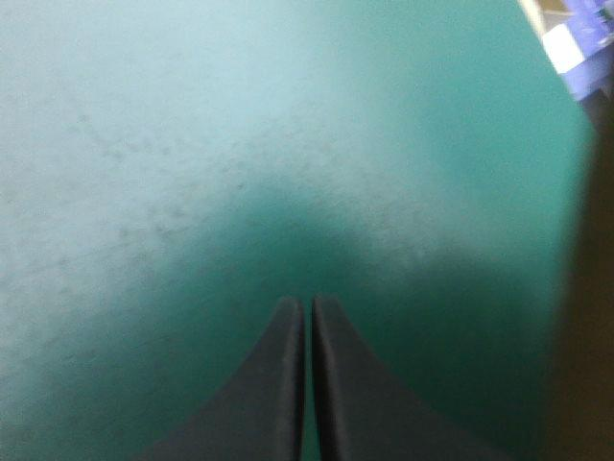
Along the viewing direction, how far away is the spot at [191, 426]? Report lengths in inches. 2.6 inches
From this vantage point, how far off is the spot at [243, 418]? Report lengths in inches. 2.7 inches
Can you measure the spot at [384, 435] to the spot at [378, 376]? Report lengths in inches. 0.7 inches
